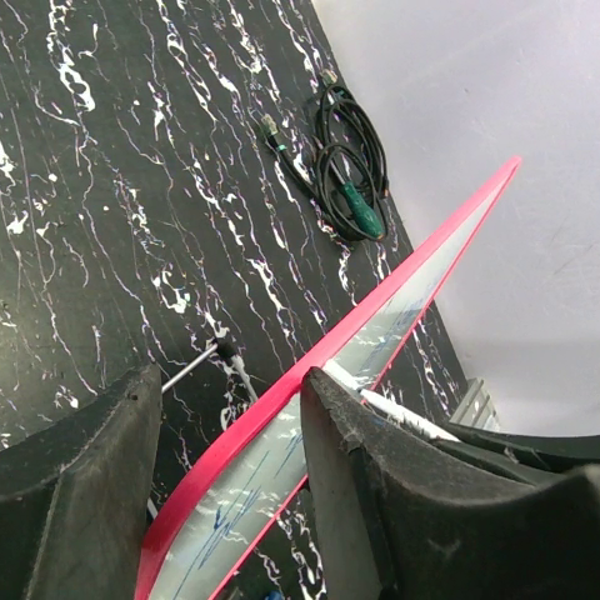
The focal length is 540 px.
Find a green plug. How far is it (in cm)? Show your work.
Position in the image: (369, 224)
Edges: (341, 186), (380, 238)
Size in pixels = sqrt((380 - 341)^2 + (238 - 186)^2) = 65 px
Actual size: about 8.8 cm
Distance = focal length * actual size / size in pixels = 540 * 8.8 / 65 = 73.1 cm
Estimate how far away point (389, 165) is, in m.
0.900
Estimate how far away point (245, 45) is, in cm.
67.5
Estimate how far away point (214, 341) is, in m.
0.495
